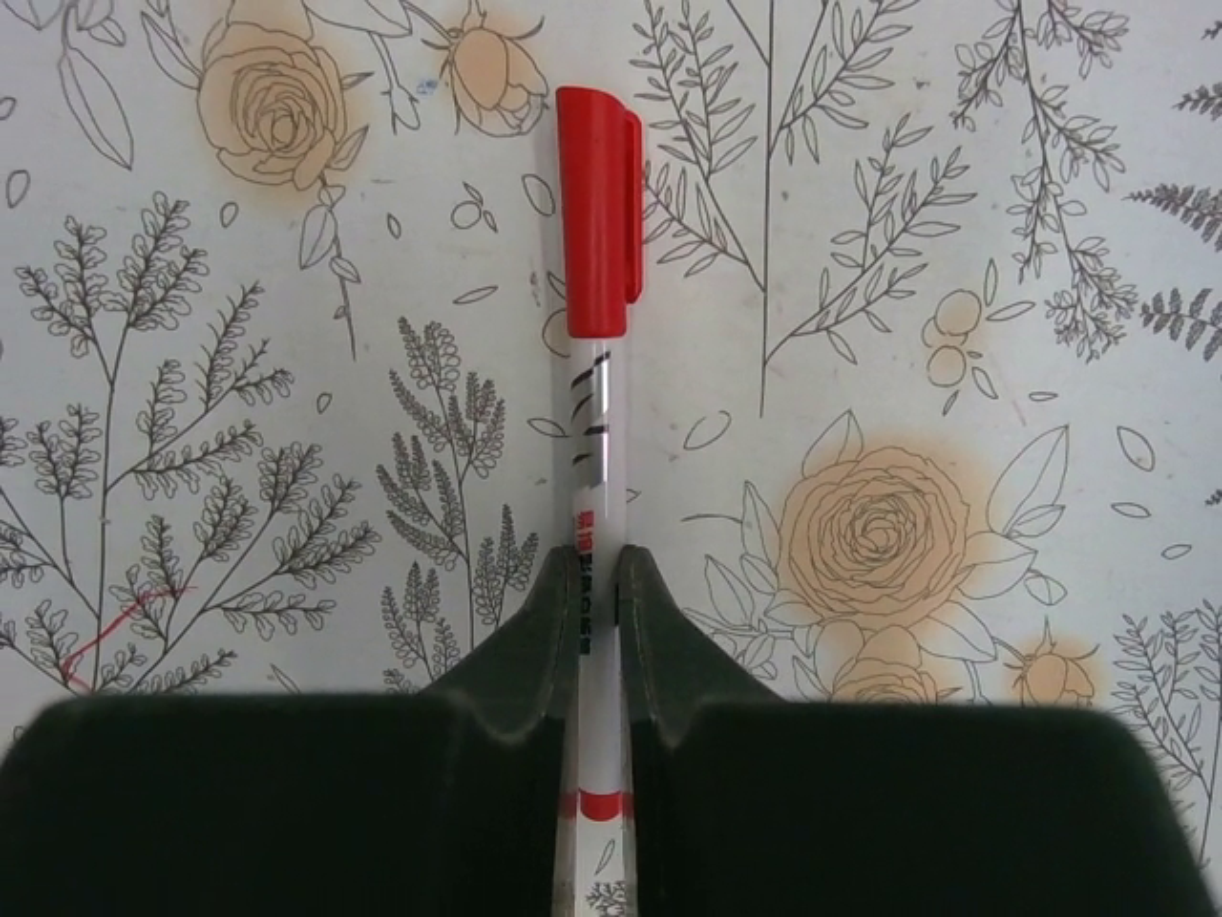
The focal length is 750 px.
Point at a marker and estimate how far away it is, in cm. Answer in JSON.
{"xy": [600, 132], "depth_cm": 12.8}
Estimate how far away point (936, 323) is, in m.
0.147
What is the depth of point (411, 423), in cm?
14.6
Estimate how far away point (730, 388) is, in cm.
14.7
